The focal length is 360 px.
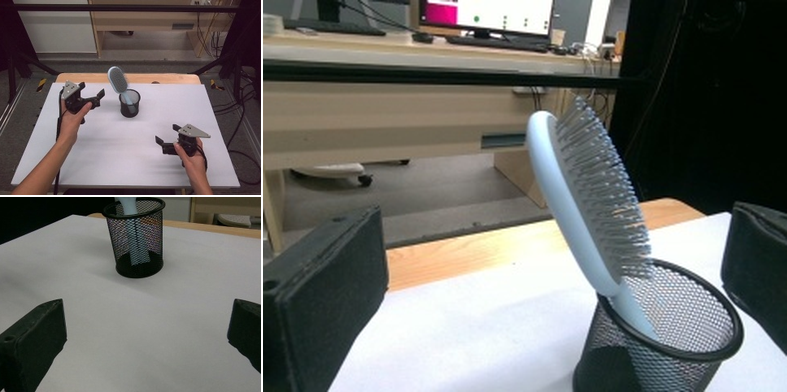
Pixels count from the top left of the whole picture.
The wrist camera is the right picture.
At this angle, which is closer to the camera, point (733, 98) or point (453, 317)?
point (453, 317)

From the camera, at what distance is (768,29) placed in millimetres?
1179

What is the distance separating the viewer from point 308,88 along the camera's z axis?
1.104 m

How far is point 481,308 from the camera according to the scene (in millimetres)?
333

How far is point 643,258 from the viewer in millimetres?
202

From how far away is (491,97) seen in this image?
4.676ft

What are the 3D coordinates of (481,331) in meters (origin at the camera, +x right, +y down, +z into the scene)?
(-0.038, 0.118, 0.308)

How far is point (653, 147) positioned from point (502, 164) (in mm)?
938

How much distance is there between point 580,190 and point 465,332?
0.190 meters

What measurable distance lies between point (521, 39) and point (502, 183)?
76.3 centimetres

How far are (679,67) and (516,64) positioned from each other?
608 mm

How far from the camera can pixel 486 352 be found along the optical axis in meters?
0.290

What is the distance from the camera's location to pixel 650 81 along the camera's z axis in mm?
1336

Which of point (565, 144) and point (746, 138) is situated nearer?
point (565, 144)

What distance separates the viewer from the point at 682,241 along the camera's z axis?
19.41 inches

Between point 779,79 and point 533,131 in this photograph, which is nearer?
point 533,131

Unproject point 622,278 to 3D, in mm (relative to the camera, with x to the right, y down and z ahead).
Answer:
(61, 52, 226)

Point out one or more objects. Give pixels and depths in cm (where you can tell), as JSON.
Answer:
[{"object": "monitor", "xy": [490, 15]}, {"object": "hairbrush", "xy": [591, 203], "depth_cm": 18.4}]
